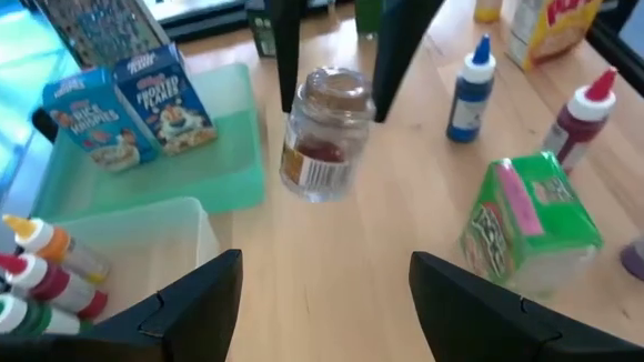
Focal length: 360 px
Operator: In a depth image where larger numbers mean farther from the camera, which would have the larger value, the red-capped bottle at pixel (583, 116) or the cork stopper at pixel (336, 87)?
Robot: the red-capped bottle
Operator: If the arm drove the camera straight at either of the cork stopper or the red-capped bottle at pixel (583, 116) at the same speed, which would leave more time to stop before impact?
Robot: the red-capped bottle
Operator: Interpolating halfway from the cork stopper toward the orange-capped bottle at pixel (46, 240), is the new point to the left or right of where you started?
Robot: left
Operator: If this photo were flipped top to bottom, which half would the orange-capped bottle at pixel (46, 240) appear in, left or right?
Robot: left
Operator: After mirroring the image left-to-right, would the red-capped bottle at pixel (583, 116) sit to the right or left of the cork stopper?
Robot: left
